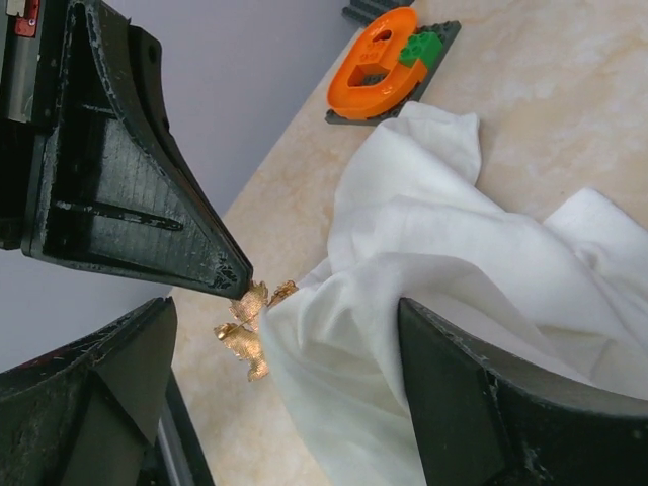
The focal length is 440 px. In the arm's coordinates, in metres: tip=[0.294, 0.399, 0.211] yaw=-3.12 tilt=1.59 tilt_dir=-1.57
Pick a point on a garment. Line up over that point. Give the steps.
Garment: pixel (569, 289)
Going straight down, the gripper lands at: (294, 314)
Offset right in the image ≈ 0.071 m
Offset up in the image ≈ 0.056 m
Image right, in the arm's axes = (cos(yaw), sin(yaw)) = (cos(-3.12), sin(-3.12)) = (-1.000, -0.022)
Image up, in the arm's axes = (-sin(yaw), cos(yaw)) = (0.022, -1.000)
Move = offset right × image right + offset up × image up = 0.071 × (-1.000, -0.022) + 0.056 × (0.022, -1.000) = (-0.070, -0.058) m
Target = tip + move = (0.294, 0.399) + (-0.070, -0.058) = (0.224, 0.341) m
Distance to move = √((-0.070)² + (-0.058)²) = 0.091 m
Lined up to begin with (within 0.02 m)? 0.091 ≥ 0.02, so no
